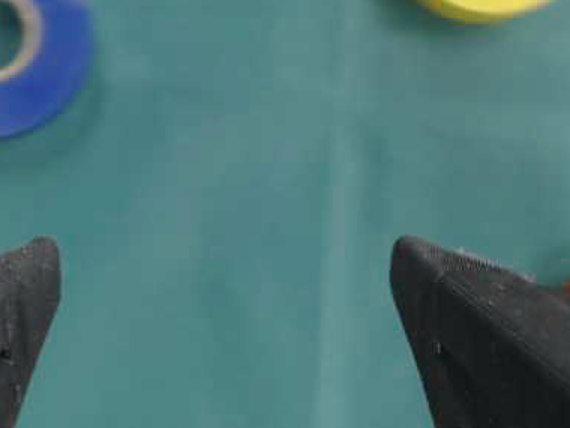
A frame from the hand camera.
From the surface at column 380, row 404 to the surface at column 525, row 232 it is 8.8 cm.
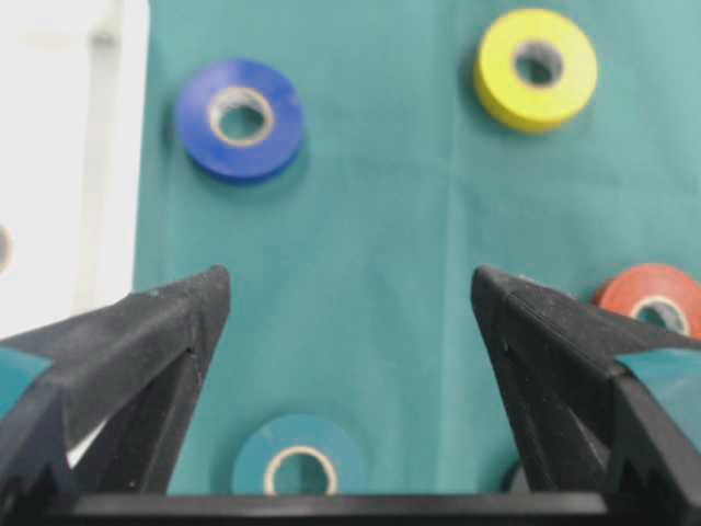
From the surface at column 181, row 310 to the teal tape roll at column 298, row 472 it is 27.2 cm.
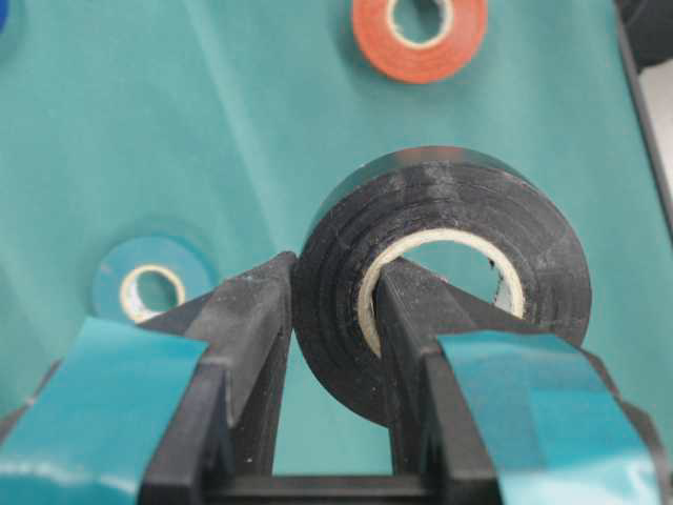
From the black tape roll at column 443, row 209 to the surface at column 406, row 278 it is 1.6 cm.
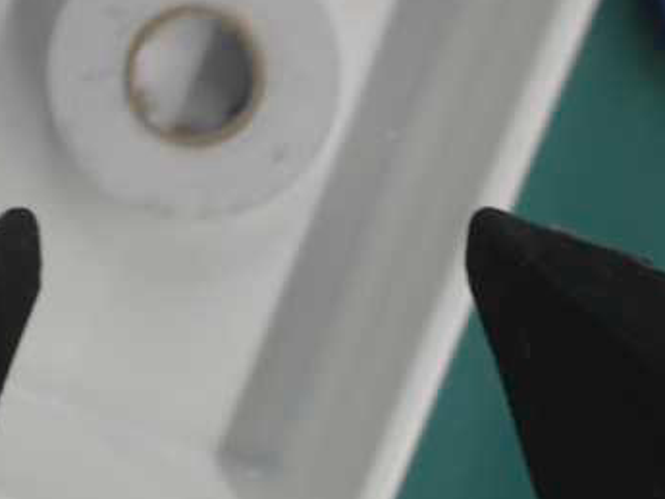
From the surface at column 193, row 399 to the white tape roll at column 191, row 74 it is 9.2 cm.
